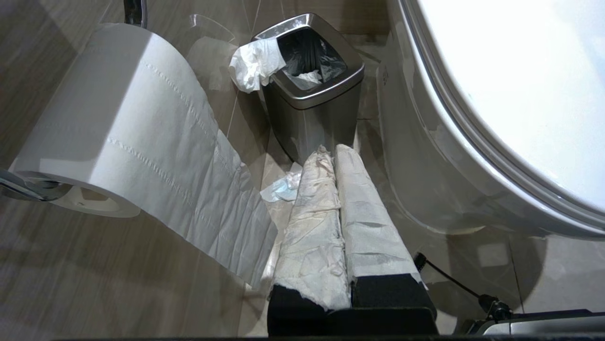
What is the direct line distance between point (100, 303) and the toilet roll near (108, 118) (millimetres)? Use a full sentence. From point (100, 303) to the toilet roll near (108, 118) it is 197 mm.
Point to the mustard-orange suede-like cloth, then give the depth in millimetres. I can't find the mustard-orange suede-like cloth in this picture.
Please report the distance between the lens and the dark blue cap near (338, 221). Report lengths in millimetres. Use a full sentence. I can't answer that: there isn't a dark blue cap in the photo.
